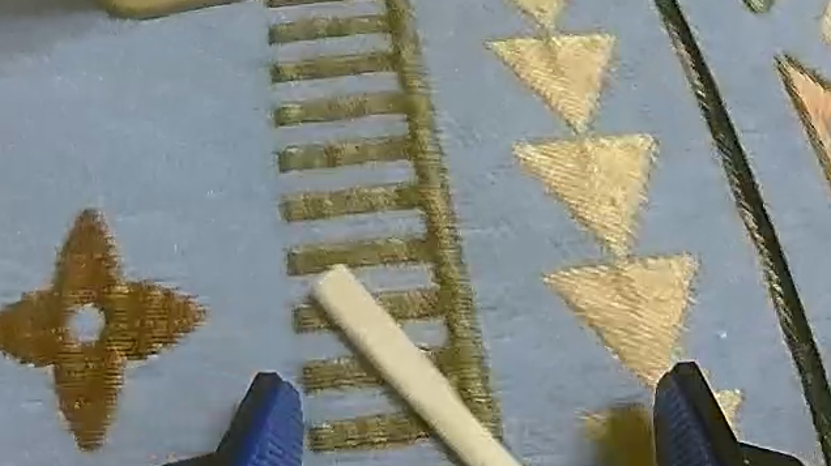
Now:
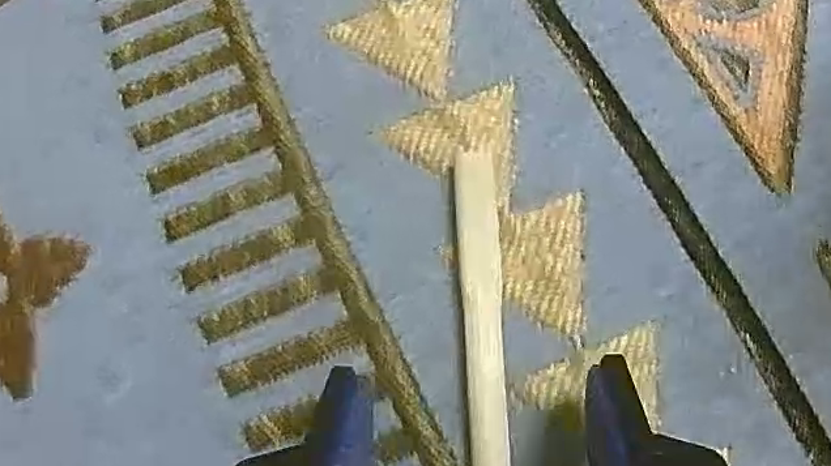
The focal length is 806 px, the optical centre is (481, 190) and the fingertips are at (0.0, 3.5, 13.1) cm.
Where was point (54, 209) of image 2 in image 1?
[175, 257]
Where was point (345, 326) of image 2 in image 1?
out of view
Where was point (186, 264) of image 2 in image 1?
[309, 362]
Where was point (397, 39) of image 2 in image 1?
[587, 180]
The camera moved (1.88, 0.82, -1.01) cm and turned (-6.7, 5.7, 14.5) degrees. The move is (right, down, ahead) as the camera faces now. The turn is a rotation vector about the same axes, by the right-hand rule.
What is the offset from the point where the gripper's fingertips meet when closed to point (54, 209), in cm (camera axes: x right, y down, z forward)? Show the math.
In image 1: (175, 257)
Lens distortion: too large to triangulate
Depth by eye ≈ 14.4 cm
Right of the camera ≈ -8.5 cm
Down from the camera ≈ 0.4 cm
From the fingertips = (right, down, depth) - fingertips = (-8.5, 0.4, 14.4) - (0.0, 3.5, 13.1) = (-8.5, -3.1, 1.3) cm
If I closed now, would that point be between the fingertips? no
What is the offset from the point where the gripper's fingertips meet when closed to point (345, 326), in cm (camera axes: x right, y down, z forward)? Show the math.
In image 1: out of view, so can't triangulate
Depth by eye ≈ 13.8 cm
Right of the camera = (x - centre x) * depth / focal length = (345 - 481) * 13.8 / 806 = -2.3 cm
Down from the camera = (y - centre y) * depth / focal length = (326 - 190) * 13.8 / 806 = 2.3 cm
From the fingertips = (right, down, depth) - fingertips = (-2.3, 2.3, 13.8) - (0.0, 3.5, 13.1) = (-2.3, -1.2, 0.7) cm
If I closed now, would that point be between the fingertips? maybe
